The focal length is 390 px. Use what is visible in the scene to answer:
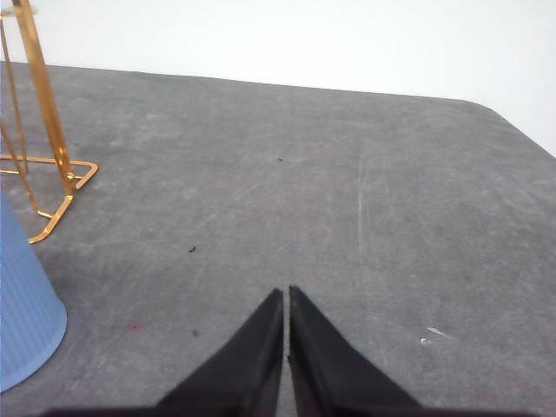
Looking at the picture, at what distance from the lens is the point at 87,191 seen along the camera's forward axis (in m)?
0.361

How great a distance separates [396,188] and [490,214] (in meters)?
0.094

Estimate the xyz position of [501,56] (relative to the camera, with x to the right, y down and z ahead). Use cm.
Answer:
(35.9, -25.0, 65.6)

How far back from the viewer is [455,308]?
0.282 m

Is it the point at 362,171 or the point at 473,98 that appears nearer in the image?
the point at 362,171

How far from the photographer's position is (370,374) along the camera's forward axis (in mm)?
75

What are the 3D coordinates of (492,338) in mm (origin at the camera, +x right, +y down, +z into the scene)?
(137, 87, 263)

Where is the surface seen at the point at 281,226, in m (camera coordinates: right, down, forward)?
(-0.003, 0.017, 0.346)

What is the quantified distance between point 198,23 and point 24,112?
0.946 feet

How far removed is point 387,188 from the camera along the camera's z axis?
41.8 centimetres

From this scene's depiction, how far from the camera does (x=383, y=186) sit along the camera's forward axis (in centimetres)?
42.1

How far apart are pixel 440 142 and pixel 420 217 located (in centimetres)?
20.5

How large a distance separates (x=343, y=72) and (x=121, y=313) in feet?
1.807

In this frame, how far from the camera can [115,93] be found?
1.881ft

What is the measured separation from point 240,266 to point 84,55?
0.545m

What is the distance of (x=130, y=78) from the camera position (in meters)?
0.637

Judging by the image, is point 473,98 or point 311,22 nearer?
point 311,22

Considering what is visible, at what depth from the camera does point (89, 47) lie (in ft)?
2.106

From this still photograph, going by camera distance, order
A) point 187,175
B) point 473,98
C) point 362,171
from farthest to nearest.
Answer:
point 473,98, point 362,171, point 187,175

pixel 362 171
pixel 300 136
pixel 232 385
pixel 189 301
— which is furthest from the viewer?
pixel 300 136

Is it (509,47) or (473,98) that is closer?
(509,47)

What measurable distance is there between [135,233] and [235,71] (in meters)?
0.430

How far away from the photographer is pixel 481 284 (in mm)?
306
